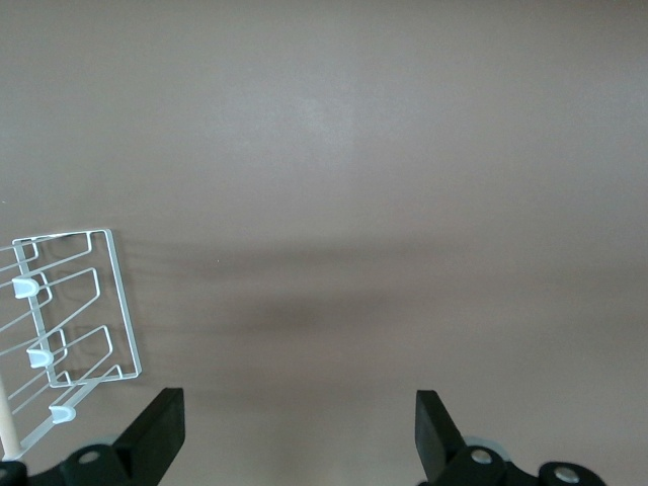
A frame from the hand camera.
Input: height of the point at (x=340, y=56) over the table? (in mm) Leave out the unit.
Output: 0
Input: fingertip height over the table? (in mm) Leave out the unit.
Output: 407
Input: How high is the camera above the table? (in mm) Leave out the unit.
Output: 556
